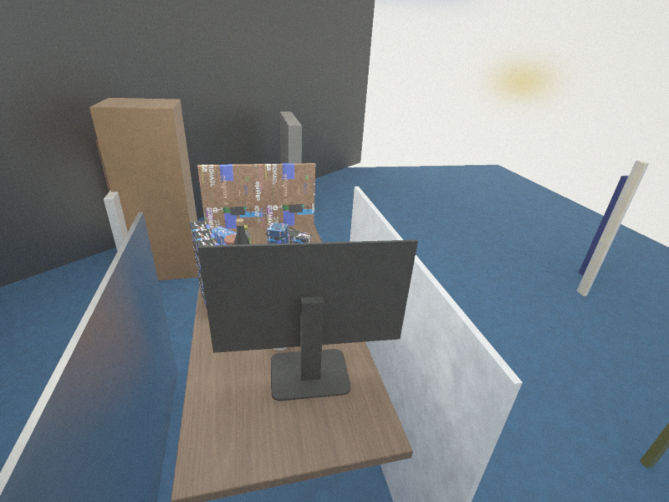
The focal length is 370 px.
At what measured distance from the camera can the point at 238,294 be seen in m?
0.901

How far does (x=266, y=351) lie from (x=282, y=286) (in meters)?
0.336

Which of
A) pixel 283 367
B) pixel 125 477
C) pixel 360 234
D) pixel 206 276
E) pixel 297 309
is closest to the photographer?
pixel 206 276

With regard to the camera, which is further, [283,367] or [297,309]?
[283,367]

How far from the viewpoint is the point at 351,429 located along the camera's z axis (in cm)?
93.1

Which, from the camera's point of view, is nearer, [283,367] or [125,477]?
[283,367]

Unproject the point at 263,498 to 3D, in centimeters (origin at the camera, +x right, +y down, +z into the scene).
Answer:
(-31.6, 110.4, 166.3)

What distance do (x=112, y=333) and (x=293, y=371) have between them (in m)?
0.655

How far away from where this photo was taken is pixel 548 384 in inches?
91.43

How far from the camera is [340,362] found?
1.110 meters

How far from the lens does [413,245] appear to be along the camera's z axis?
35.84 inches

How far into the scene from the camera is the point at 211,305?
2.967 ft

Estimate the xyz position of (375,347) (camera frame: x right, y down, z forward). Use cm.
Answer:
(19.6, 45.8, 176.7)

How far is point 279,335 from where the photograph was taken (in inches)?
38.72

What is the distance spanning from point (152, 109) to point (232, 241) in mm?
1510

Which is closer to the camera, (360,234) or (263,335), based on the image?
(263,335)

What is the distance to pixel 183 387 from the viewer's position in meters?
2.158

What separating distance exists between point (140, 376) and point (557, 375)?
2.408 metres

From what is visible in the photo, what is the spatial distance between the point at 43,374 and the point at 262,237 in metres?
1.622

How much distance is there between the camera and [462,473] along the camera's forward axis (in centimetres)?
107.6

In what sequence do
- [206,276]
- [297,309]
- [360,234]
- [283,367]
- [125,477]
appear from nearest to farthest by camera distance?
[206,276] → [297,309] → [283,367] → [125,477] → [360,234]

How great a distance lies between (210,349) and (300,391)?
0.329 metres

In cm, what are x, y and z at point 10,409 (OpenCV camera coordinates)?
(-172.2, 84.2, 197.8)
